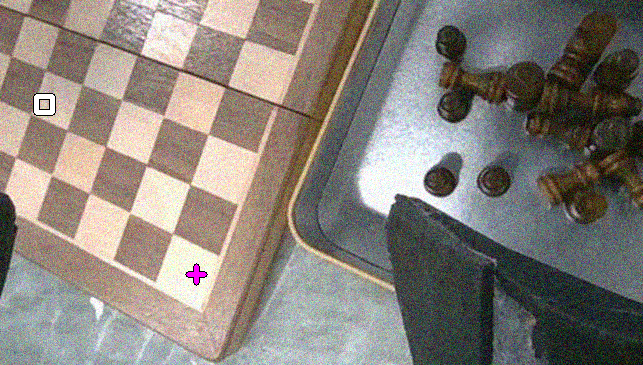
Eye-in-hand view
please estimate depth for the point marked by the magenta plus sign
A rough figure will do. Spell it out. three hundred sixty-one millimetres
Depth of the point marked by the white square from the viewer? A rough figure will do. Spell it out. three hundred ninety millimetres
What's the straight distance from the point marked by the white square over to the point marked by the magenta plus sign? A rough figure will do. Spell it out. one hundred forty-eight millimetres
